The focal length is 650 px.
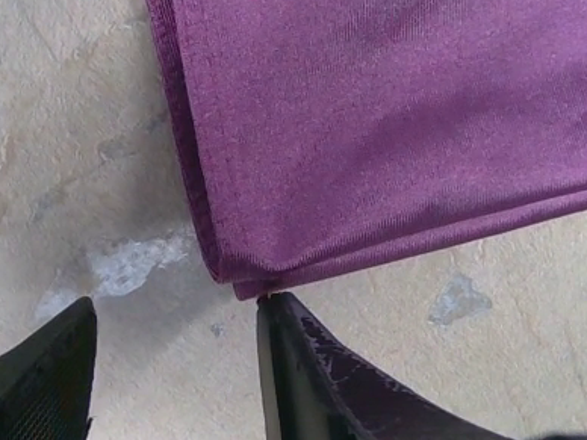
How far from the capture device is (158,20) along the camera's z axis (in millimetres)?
124

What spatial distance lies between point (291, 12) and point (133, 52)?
0.107 ft

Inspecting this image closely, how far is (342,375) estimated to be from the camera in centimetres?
10.1

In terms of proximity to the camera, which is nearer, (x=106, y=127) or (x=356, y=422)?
(x=356, y=422)

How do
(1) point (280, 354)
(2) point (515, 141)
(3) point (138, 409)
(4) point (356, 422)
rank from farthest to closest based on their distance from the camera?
(3) point (138, 409)
(2) point (515, 141)
(1) point (280, 354)
(4) point (356, 422)

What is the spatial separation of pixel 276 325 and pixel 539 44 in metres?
0.08

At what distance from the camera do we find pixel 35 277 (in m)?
0.15

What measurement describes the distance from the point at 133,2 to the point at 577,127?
0.337 ft

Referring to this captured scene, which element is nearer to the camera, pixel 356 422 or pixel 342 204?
pixel 356 422

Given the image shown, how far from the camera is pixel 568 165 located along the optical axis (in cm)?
15.8

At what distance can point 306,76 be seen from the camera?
5.31 inches

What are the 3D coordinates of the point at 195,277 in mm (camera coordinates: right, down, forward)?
(-24, 14, 159)

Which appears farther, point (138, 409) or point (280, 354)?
point (138, 409)

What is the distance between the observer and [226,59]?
12.9 cm

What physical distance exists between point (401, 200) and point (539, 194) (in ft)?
0.12

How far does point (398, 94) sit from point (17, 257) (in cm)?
9.3

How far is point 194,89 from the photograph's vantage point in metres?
0.13

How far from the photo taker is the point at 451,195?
0.503 ft

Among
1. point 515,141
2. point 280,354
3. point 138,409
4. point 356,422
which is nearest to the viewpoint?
point 356,422

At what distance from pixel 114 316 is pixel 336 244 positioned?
57mm

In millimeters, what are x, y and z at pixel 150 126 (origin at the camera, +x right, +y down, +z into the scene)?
(-31, -20, 137)

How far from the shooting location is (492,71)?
0.472ft

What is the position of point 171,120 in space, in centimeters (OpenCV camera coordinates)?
(-2.6, -2.1, 13.7)
